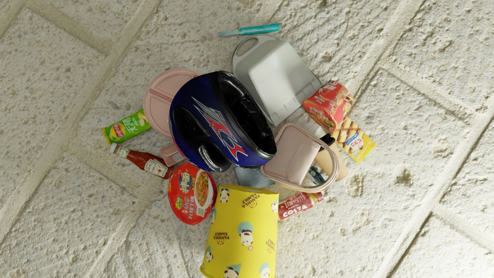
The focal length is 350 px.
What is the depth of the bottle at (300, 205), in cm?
114.8
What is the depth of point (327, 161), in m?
1.09
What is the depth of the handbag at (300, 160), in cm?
107.4
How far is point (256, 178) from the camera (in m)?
1.16
